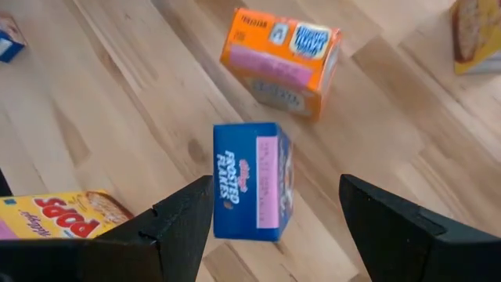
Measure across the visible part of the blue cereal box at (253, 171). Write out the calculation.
True span ≈ 7.1 cm
Opposite edges: (253, 122), (253, 240)
Span in the image = 240 - 122 = 118 px
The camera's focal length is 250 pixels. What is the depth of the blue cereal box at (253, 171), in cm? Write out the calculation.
Distance from the camera = focal length * true span / span in the image = 250 * 7.1 / 118 = 15.0 cm
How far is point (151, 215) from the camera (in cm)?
7.0
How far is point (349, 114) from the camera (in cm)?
26.6
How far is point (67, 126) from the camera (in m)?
0.344
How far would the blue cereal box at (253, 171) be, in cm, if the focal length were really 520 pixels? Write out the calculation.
Distance from the camera = focal length * true span / span in the image = 520 * 7.1 / 118 = 31.3 cm
